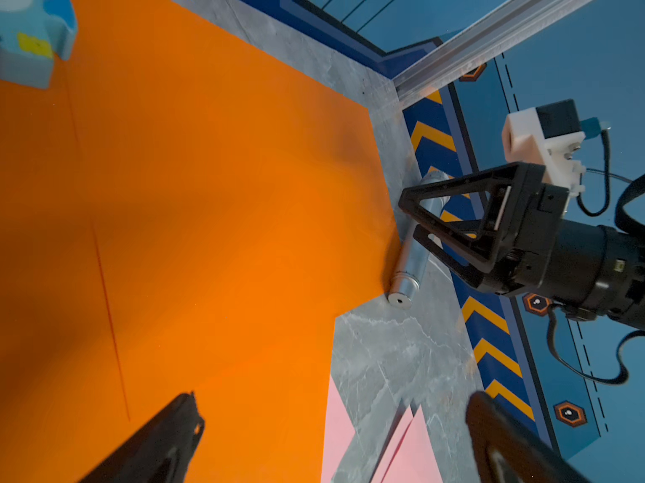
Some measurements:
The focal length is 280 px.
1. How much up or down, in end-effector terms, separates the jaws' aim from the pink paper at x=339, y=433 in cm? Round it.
Down: 12 cm
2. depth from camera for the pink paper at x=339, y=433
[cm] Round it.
21 cm
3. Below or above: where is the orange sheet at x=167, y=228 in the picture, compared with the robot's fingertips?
Above
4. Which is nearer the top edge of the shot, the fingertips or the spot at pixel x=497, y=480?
The fingertips
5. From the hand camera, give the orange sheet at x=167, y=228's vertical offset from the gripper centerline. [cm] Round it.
Up: 3 cm
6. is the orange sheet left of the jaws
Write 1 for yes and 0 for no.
1
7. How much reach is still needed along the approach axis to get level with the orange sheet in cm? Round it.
7 cm
